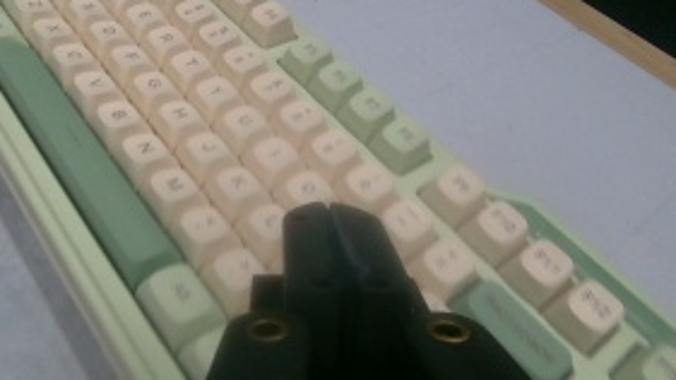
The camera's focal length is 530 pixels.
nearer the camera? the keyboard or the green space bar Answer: green space bar
